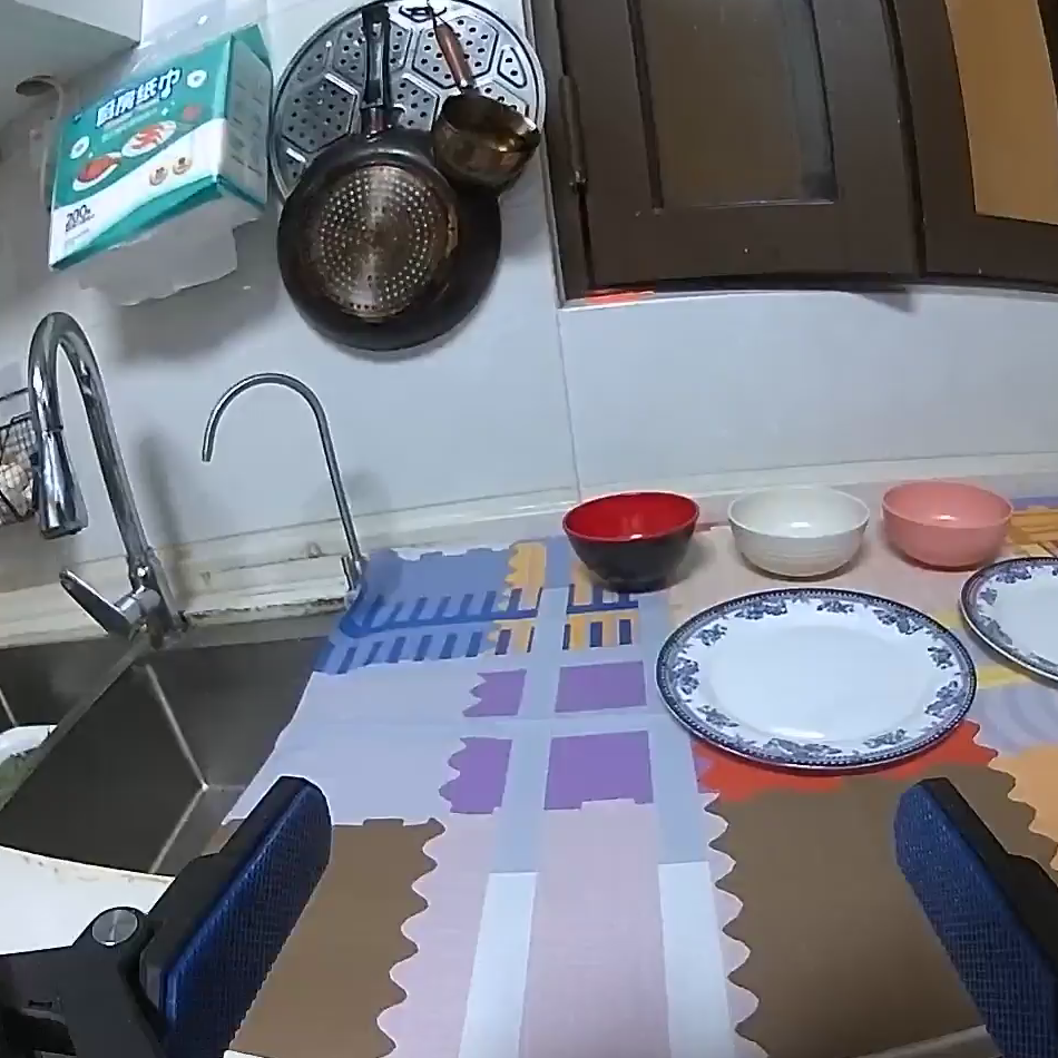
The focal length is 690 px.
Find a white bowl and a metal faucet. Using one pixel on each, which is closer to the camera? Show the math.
White bowl: at (809, 541), depth ≈ 53.7 cm
Metal faucet: at (147, 607), depth ≈ 60.7 cm
Comparison: 53.7 < 60.7
Closer to the camera: white bowl
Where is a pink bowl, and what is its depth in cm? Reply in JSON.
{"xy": [944, 507], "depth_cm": 61.6}
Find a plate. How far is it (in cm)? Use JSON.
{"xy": [777, 677], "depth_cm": 44.8}
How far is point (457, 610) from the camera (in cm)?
60.0
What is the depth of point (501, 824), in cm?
35.4
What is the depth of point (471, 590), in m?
0.634
